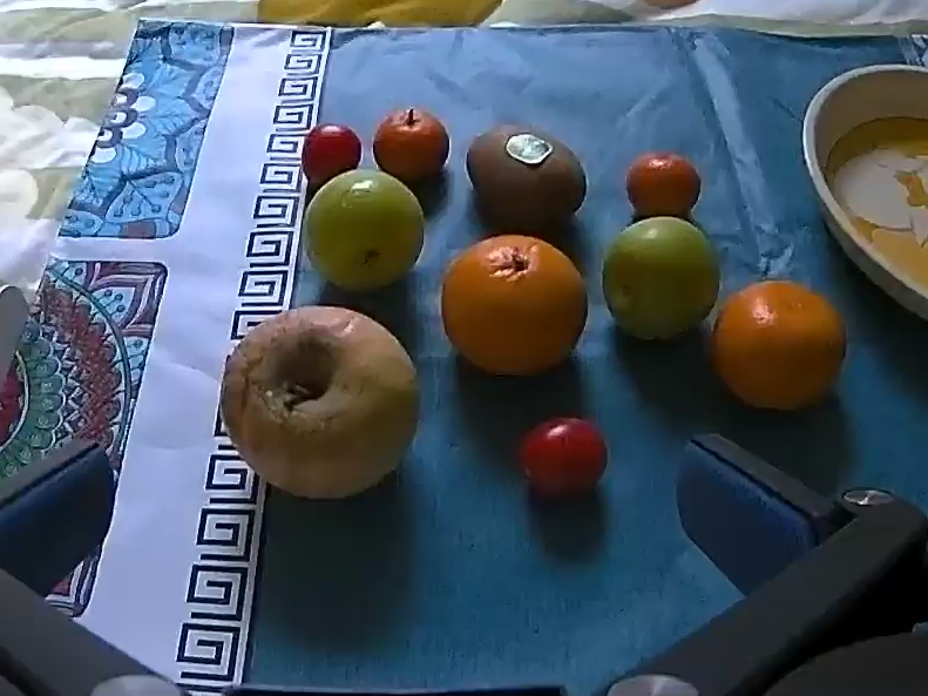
Query: Which half of the photo should I crop off to remove the wrinkled yellow apple near (319,400), right or left?
Result: left
Query: Counting items across the picture from one side, which side, left or right, should you count from for the kiwi near (525,177) to be counted before the wrinkled yellow apple near (319,400)?
Result: right
Query: If the photo were flipped upside down, which of the wrinkled yellow apple near (319,400) or the kiwi near (525,177) would end up nearer the bottom edge?
Result: the kiwi
Query: Going from the bottom of the image toward the top, which do you get to later: the kiwi near (525,177) or the wrinkled yellow apple near (319,400)?
Result: the kiwi
